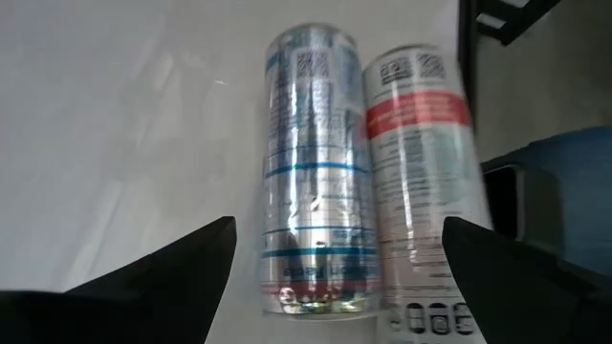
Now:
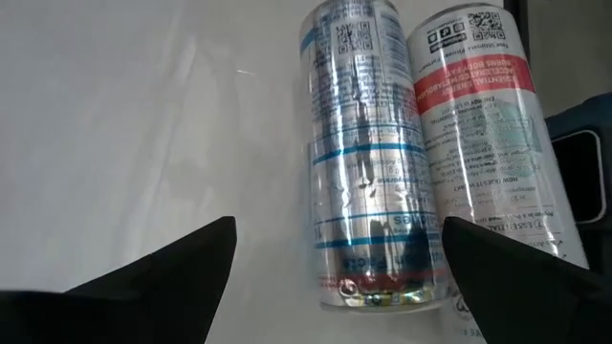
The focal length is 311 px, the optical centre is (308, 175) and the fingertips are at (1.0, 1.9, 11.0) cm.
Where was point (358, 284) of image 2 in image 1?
[295, 292]
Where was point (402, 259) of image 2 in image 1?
[337, 271]
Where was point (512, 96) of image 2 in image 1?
[448, 129]
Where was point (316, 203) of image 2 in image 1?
[265, 213]
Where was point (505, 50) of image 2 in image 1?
[445, 88]
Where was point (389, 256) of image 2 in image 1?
[326, 267]
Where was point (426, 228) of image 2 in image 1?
[365, 244]
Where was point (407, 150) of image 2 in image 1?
[352, 171]
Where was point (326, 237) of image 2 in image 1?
[272, 246]
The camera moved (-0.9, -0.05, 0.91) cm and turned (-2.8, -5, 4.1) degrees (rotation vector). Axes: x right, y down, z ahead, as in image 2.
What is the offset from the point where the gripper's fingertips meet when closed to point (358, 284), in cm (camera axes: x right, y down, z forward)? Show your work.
Same point in image 1: (295, 292)
Lens distortion: small
With the camera's turn undone = (295, 292) rotated by (2.8, 5, -4.1) degrees = (330, 275)
Shift in x = 330 − 358 = -28 px
Pixels from centre = 330 − 308 = 22 px
Depth = (focal length × move right − pixels from centre × move ahead) ÷ shift = (311 × (-0.9) − 22 × 0.91) ÷ (-28) = (-279.9 − 20.02) ÷ (-28) = -299.92 ÷ (-28) = 10.7 cm
Right of the camera = (x − centre x) × depth ÷ focal length = (358 − 308) × 10.7 ÷ 311 = 1.7 cm
Down from the camera = (y − centre y) × depth ÷ focal length = (284 − 175) × 10.7 ÷ 311 = 3.8 cm
From the fingertips = (right, down, depth) − fingertips = (1.7, 3.8, 10.7) − (1.0, 1.9, 11.0) = (0.7, 1.9, -0.3) cm
Is that point where the fingertips would close? maybe
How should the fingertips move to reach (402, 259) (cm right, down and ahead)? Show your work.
Same point in image 1: (337, 271)
Lens distortion: small
With the camera's turn undone = (337, 271) rotated by (2.8, 5, -4.1) degrees = (370, 252)
Shift in x = 370 − 402 = -32 px
Pixels from centre = 370 − 308 = 62 px
Depth = (focal length × move right − pixels from centre × move ahead) ÷ shift = (311 × (-0.9) − 62 × 0.91) ÷ (-32) = (-279.9 − 56.42) ÷ (-32) = -336.32 ÷ (-32) = 10.5 cm
Right of the camera = (x − centre x) × depth ÷ focal length = (402 − 308) × 10.5 ÷ 311 = 3.2 cm
Down from the camera = (y − centre y) × depth ÷ focal length = (259 − 175) × 10.5 ÷ 311 = 2.8 cm
From the fingertips = (right, down, depth) − fingertips = (3.2, 2.8, 10.5) − (1.0, 1.9, 11.0) = (2.2, 0.9, -0.5) cm
Is that point where the fingertips would close? maybe
